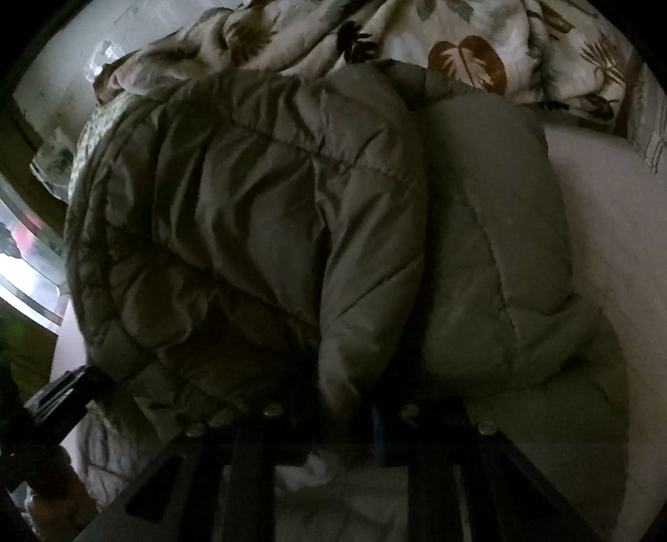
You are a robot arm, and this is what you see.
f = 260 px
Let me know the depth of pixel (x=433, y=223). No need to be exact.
The depth is 0.10 metres.
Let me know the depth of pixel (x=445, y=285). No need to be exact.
The depth is 0.09 metres.
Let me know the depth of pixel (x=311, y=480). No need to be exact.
The depth is 0.09 metres.
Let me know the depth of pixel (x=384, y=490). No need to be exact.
The depth is 0.08 metres.
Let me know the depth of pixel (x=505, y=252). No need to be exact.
The depth is 0.08 metres.
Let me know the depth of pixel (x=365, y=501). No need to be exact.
The depth is 0.08 metres.
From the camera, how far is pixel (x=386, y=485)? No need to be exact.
It's about 0.08 metres away.
